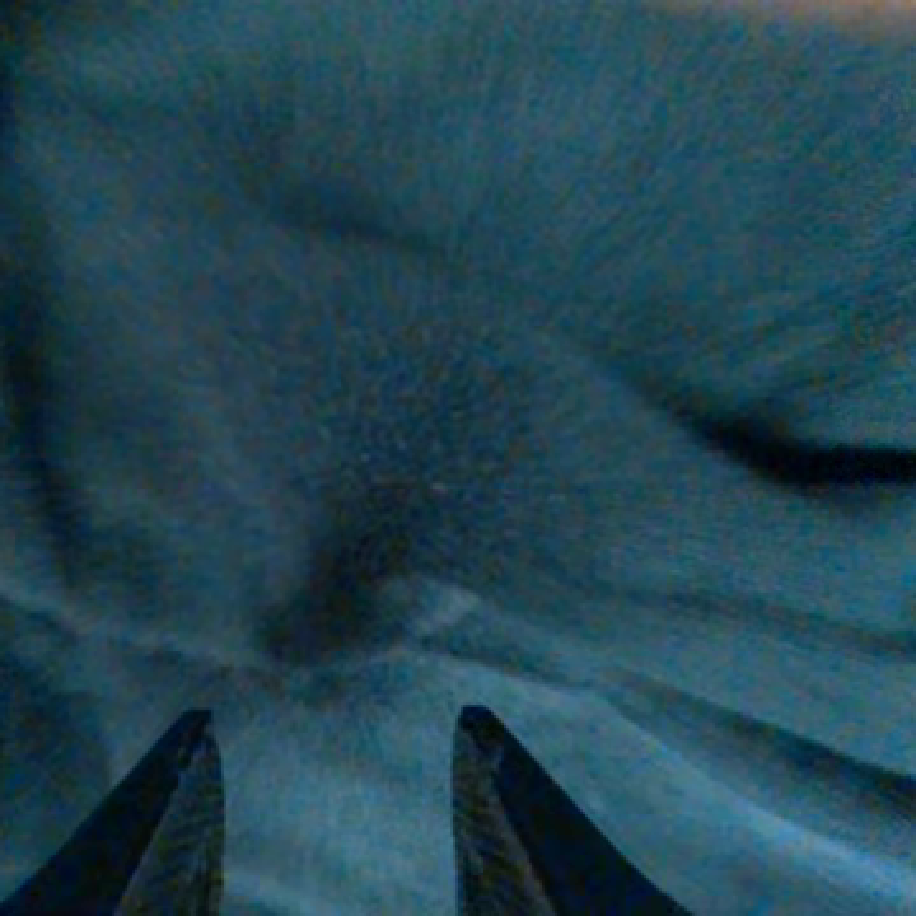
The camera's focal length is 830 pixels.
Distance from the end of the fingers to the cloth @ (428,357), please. about 2.2 inches
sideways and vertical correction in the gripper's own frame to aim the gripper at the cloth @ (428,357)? right by 0.5 inches and up by 1.3 inches
